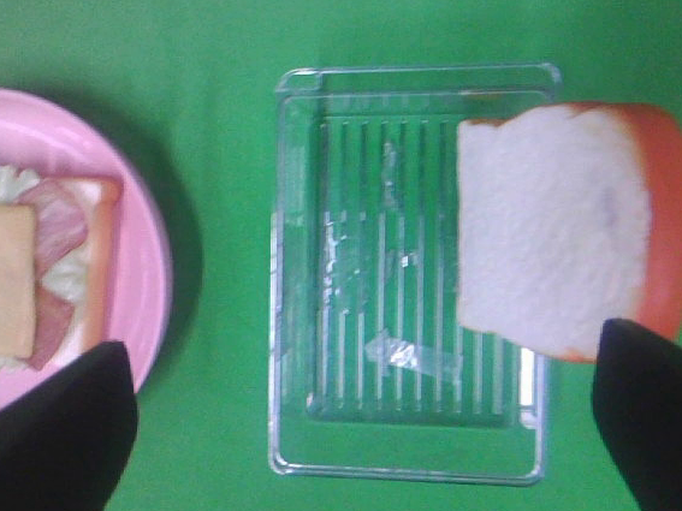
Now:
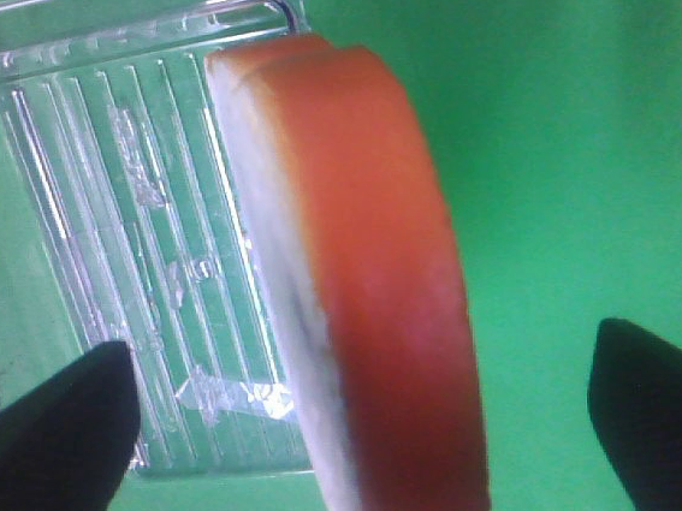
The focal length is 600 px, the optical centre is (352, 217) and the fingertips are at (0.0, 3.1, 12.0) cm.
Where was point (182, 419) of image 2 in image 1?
[362, 369]
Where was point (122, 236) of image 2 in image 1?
[362, 227]
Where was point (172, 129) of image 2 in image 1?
[417, 164]
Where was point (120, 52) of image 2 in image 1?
[401, 111]
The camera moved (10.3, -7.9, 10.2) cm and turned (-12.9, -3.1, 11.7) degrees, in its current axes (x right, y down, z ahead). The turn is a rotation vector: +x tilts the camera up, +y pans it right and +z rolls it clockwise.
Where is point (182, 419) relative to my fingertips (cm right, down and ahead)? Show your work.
Same point in image 1: (362, 369)
Lens distortion: small
With the camera's turn undone = (362, 369) rotated by (12.9, 3.1, -11.7) degrees = (410, 224)
Parallax in x = 410 - 182 = 228 px
Pixels from centre = 410 - 352 = 58 px
Depth = (focal length * move right - pixels from centre * move ahead) / parallax = (600 * 10.3 - 58 * 10.2) / 228 = (6180 - 591.6) / 228 = 5588.4 / 228 = 24.5 cm
Right of the camera = (x - centre x) * depth / focal length = (182 - 352) * 24.5 / 600 = -6.9 cm
Down from the camera = (y - centre y) * depth / focal length = (419 - 217) * 24.5 / 600 = 8.2 cm
Offset = (right, down, depth) - fingertips = (-6.9, 8.2, 24.5) - (0.0, 3.1, 12.0) = (-6.9, 5.1, 12.5) cm
If I closed now, would that point be between the fingertips? no
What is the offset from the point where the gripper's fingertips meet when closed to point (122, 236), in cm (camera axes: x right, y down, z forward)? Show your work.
Same point in image 1: (362, 227)
Lens distortion: small
With the camera's turn undone = (362, 227) rotated by (12.9, 3.1, -11.7) degrees = (383, 85)
Parallax in x = 383 - 122 = 261 px
Pixels from centre = 383 - 352 = 31 px
Depth = (focal length * move right - pixels from centre * move ahead) / parallax = (600 * 10.3 - 31 * 10.2) / 261 = (6180 - 316.2) / 261 = 5863.8 / 261 = 22.5 cm
Right of the camera = (x - centre x) * depth / focal length = (122 - 352) * 22.5 / 600 = -8.6 cm
Down from the camera = (y - centre y) * depth / focal length = (236 - 217) * 22.5 / 600 = 0.7 cm
Offset = (right, down, depth) - fingertips = (-8.6, 0.7, 22.5) - (0.0, 3.1, 12.0) = (-8.6, -2.4, 10.5) cm
If I closed now, would that point be between the fingertips? no
